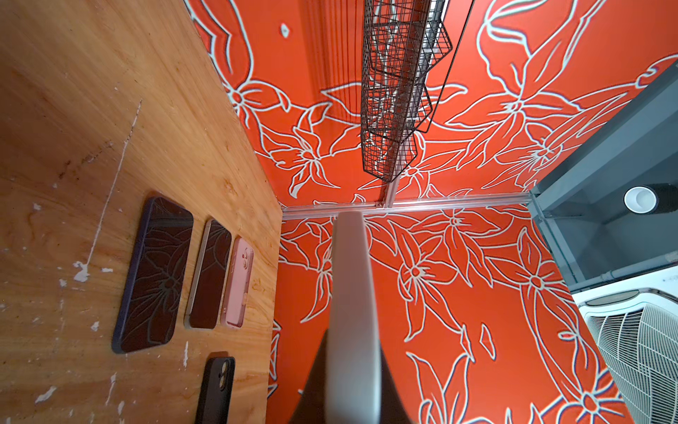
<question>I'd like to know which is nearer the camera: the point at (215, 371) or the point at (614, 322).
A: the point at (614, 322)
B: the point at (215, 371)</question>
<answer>B</answer>
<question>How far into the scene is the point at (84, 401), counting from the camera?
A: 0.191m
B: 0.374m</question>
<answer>A</answer>
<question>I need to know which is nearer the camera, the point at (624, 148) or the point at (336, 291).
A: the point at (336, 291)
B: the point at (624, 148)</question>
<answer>A</answer>
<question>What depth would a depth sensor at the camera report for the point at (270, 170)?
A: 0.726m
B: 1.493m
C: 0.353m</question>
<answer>A</answer>
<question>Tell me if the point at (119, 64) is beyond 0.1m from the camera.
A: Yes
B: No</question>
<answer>A</answer>
